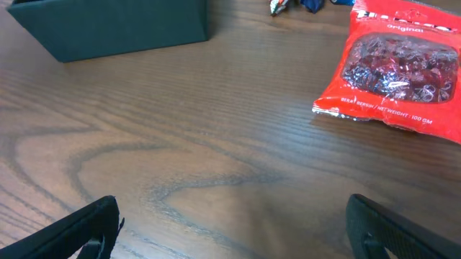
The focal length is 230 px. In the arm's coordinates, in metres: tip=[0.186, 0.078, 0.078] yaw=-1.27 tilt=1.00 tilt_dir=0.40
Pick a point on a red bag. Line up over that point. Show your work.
Red bag: at (394, 86)
Spot straight below the gripper: (247, 241)
Offset right in the image ≈ 0.122 m
Offset up in the image ≈ 0.103 m
Image right, in the arm's axes = (cos(yaw), sin(yaw)) = (cos(-1.27), sin(-1.27)) = (0.296, -0.955)
Image up, in the arm's axes = (-sin(yaw), cos(yaw)) = (0.955, 0.296)
Move = offset right * image right + offset up * image up = 0.122 * (0.296, -0.955) + 0.103 * (0.955, 0.296) = (0.134, -0.086) m
New position = tip + move = (0.186, 0.078) + (0.134, -0.086) = (0.320, -0.008) m
Distance to move = sqrt(0.134^2 + (-0.086)^2) = 0.159 m
Lined up already (within 0.02 m)? 0.159 >= 0.02, so no
